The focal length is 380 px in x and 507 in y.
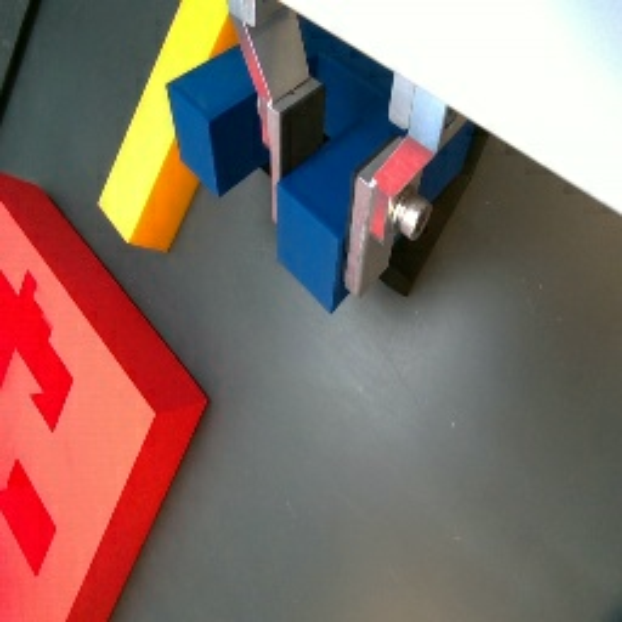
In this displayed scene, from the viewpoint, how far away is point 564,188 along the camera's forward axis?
18.7 cm

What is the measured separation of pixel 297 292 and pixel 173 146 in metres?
0.10

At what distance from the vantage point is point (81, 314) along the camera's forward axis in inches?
9.48

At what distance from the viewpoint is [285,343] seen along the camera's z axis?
244mm

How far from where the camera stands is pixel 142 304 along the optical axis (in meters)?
0.29

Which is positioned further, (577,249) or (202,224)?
(202,224)

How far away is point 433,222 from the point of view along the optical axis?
0.20 metres

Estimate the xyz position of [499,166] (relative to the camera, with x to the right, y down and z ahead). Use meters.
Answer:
(0.103, -0.058, 0.199)

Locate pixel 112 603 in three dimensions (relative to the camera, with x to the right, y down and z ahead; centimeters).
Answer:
(-14.6, 16.7, 28.8)

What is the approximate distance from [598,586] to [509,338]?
94 mm

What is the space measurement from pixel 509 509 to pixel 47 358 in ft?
1.06

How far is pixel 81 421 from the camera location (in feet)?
0.78

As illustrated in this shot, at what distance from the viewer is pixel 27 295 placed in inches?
10.69

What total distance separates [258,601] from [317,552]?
51 millimetres

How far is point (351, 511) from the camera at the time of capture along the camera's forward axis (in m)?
0.22

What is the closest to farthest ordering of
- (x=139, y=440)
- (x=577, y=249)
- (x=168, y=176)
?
(x=577, y=249), (x=139, y=440), (x=168, y=176)

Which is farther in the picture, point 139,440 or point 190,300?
point 190,300
